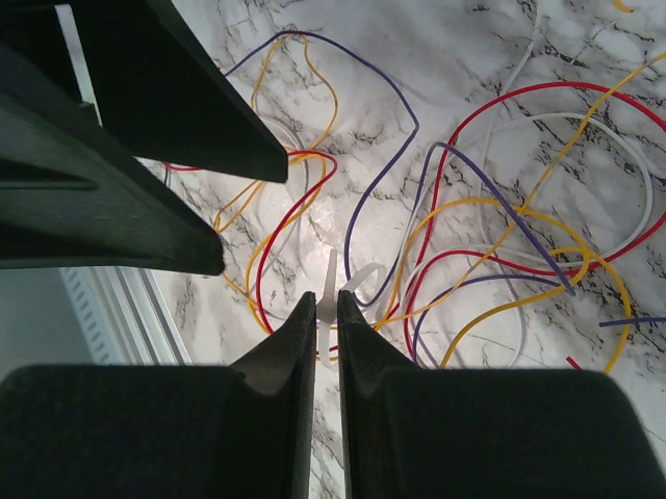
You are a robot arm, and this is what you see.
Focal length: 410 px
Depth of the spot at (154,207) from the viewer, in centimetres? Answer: 9 centimetres
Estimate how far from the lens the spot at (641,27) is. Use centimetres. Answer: 17 centimetres
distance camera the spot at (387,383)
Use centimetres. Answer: 3 centimetres
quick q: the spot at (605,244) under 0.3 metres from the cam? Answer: yes
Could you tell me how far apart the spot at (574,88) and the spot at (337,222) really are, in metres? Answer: 0.13 metres
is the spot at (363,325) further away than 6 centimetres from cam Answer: yes
